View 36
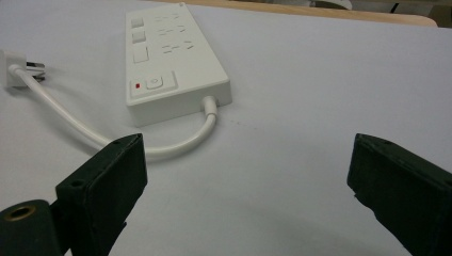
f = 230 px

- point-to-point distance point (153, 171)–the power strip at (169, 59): 11.2 cm
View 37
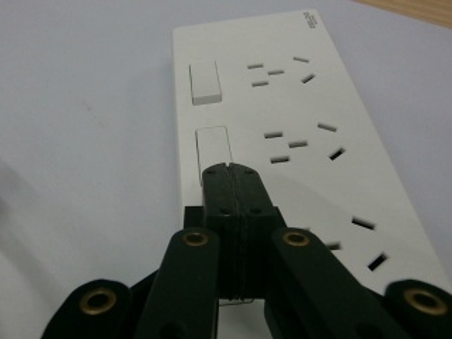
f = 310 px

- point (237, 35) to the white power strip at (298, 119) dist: 6.5 cm
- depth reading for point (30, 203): 14.8 cm
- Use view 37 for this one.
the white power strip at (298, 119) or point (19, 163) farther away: point (19, 163)
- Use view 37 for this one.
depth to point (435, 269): 10.5 cm
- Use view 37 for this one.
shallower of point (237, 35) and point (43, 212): point (43, 212)
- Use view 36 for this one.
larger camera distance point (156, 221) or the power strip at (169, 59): the power strip at (169, 59)
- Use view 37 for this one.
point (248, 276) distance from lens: 7.9 cm
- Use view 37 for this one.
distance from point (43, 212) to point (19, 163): 3.8 cm
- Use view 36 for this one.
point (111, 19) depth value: 37.4 cm
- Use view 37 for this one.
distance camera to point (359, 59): 19.1 cm
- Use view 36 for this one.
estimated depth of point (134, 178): 8.2 cm
